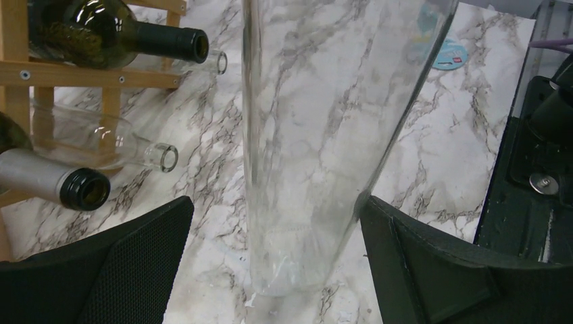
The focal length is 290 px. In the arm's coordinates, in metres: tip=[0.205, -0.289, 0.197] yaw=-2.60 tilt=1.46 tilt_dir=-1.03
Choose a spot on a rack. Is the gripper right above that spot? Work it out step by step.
Rack: pixel (26, 72)
Where the gripper would land: (289, 282)
Error right in the picture ≈ -0.214 m
Error up in the picture ≈ 0.137 m
Picture right, in the arm's axes = (cos(yaw), sin(yaw)) = (cos(-2.60), sin(-2.60)) = (-0.857, -0.516)
Picture up, in the arm's axes = (-sin(yaw), cos(yaw)) = (0.516, -0.857)
Move = error right × picture right + error up × picture up = -0.214 × (-0.857, -0.516) + 0.137 × (0.516, -0.857) = (0.254, -0.007) m
Goal = tip + move = (0.205, -0.289) + (0.254, -0.007) = (0.459, -0.296) m
Length of the move = √(0.254² + (-0.007)²) = 0.254 m
Lined up (within 0.02 m)? 0.254 ≥ 0.02, so no
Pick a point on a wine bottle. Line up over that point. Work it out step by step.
Wine bottle: pixel (88, 34)
Where the gripper would land: (289, 282)
Error right in the picture ≈ -0.172 m
Error up in the picture ≈ 0.178 m
Picture right, in the arm's axes = (cos(yaw), sin(yaw)) = (cos(-2.60), sin(-2.60)) = (-0.857, -0.516)
Picture up, in the arm's axes = (-sin(yaw), cos(yaw)) = (0.516, -0.857)
Move = error right × picture right + error up × picture up = -0.172 × (-0.857, -0.516) + 0.178 × (0.516, -0.857) = (0.239, -0.064) m
Goal = tip + move = (0.205, -0.289) + (0.239, -0.064) = (0.444, -0.353) m
Length of the move = √(0.239² + (-0.064)²) = 0.247 m
Lined up before moving (within 0.02 m)? 0.247 ≥ 0.02, so no
